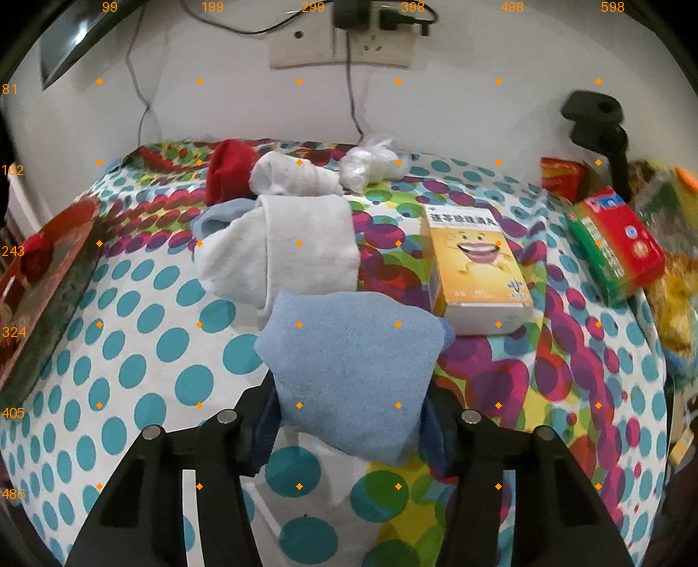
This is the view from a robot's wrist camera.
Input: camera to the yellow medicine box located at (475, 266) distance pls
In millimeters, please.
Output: Roughly 131 millimeters.
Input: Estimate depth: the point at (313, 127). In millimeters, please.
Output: Roughly 300 millimeters.
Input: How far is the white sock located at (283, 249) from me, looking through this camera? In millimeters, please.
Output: Roughly 118 millimeters.
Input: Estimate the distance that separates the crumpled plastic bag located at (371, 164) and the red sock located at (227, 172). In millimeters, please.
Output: Roughly 123 millimeters.
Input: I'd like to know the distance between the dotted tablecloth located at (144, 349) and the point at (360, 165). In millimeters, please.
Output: Roughly 221 millimeters.
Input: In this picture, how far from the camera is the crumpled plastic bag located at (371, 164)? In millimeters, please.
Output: Roughly 218 millimeters.
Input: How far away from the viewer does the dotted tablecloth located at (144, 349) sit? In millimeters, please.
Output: Roughly 132 millimeters.
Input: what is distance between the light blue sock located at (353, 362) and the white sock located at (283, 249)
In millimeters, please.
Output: Roughly 60 millimeters.
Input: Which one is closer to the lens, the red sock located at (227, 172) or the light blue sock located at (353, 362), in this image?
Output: The light blue sock.
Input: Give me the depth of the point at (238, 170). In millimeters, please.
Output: Roughly 186 millimeters.
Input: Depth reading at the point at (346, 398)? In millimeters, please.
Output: Roughly 90 millimeters.
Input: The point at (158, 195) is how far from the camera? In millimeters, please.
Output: Roughly 247 millimeters.
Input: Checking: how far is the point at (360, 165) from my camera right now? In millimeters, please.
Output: Roughly 217 millimeters.
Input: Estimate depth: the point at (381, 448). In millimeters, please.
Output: Roughly 89 millimeters.
